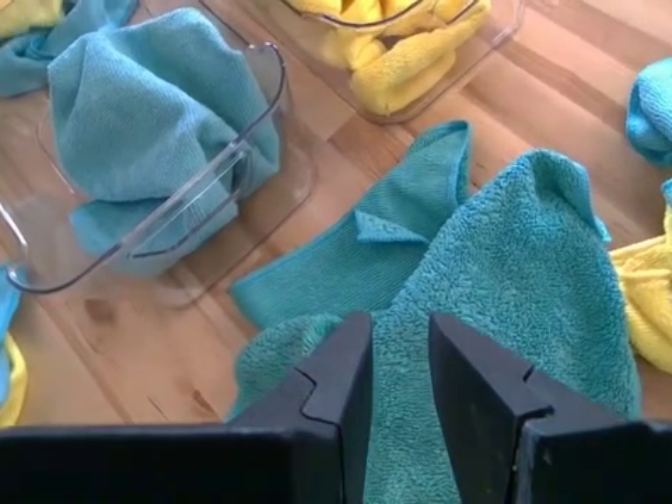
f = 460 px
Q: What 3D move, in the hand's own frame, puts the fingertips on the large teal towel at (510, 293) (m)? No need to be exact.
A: right: 0.07 metres, down: 0.05 metres and forward: 0.14 metres
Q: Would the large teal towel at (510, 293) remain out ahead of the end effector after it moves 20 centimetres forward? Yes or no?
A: no
